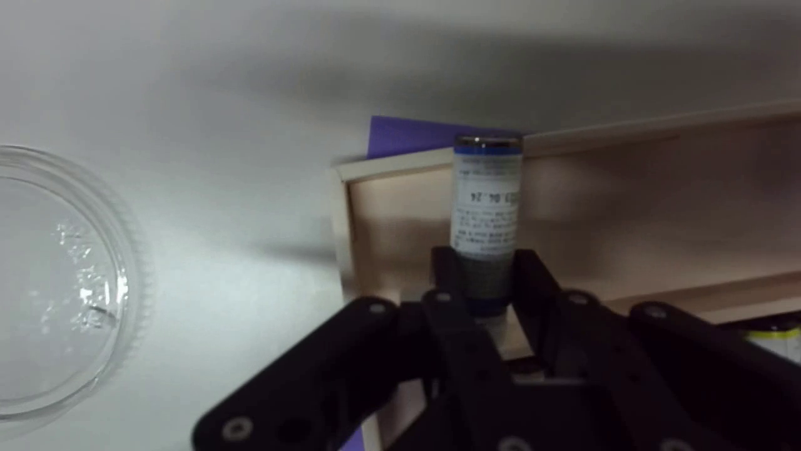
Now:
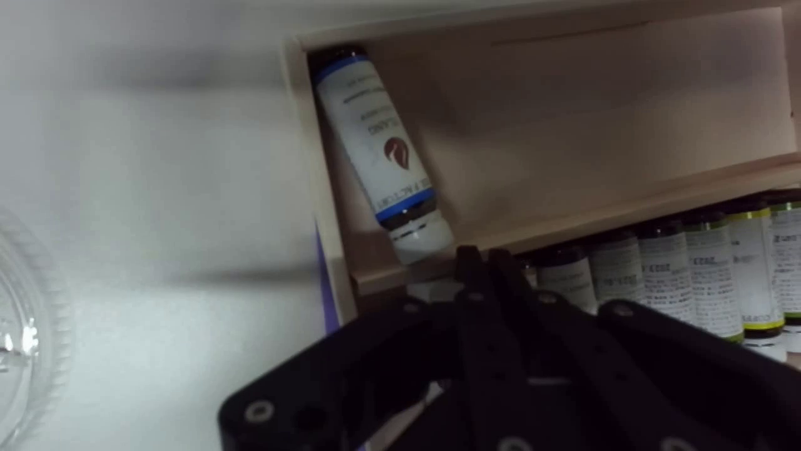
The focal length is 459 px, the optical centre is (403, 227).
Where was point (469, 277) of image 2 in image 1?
on the gripper
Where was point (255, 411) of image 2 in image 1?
on the gripper
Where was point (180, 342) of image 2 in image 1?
[231, 333]
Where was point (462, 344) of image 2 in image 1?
on the gripper
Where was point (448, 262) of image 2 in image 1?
moved
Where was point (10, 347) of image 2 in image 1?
[107, 303]
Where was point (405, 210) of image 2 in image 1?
moved
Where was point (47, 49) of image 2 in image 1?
[177, 84]
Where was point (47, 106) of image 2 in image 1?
[169, 127]
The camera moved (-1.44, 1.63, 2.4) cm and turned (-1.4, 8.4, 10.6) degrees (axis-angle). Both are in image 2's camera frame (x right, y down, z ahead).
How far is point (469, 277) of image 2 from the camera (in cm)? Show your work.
In image 1: it moves with the camera, so can't triangulate
Estimated depth ≈ 14.3 cm
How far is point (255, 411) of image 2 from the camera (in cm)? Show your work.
In image 1: it moves with the camera, so can't triangulate
Estimated depth ≈ 8.4 cm
